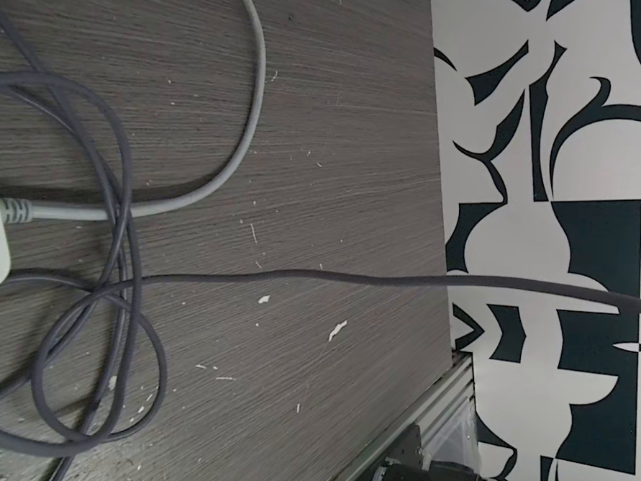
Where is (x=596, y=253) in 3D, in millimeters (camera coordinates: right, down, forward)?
(426, 15, 671)

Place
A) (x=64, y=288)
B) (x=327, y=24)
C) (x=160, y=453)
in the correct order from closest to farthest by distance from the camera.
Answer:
(x=64, y=288)
(x=160, y=453)
(x=327, y=24)

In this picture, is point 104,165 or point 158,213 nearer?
point 104,165

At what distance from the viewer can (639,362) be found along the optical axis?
2.123 ft

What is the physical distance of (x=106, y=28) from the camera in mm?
372

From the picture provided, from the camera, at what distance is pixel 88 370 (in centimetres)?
35.4

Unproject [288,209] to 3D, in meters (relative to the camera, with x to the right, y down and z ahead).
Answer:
(-0.024, -0.027, 0.494)

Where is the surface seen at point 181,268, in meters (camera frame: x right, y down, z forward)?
(-0.099, 0.022, 0.407)

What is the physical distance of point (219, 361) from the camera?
429mm

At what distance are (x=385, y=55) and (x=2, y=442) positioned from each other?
0.525m

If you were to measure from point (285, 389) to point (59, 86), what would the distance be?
28.9cm

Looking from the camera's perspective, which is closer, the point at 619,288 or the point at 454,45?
the point at 619,288

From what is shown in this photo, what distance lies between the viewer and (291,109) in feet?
1.644

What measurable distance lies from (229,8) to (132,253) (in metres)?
0.209

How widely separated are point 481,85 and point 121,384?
0.643m

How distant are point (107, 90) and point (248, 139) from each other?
11.4 centimetres

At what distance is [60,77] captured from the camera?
1.107ft

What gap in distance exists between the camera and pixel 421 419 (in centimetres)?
69.1

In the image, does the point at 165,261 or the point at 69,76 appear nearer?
the point at 69,76

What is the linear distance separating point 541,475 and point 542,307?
30.6cm

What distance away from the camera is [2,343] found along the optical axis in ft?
1.053

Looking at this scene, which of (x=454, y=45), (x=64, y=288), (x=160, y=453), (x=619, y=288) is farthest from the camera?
(x=454, y=45)

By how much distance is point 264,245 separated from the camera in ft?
1.539
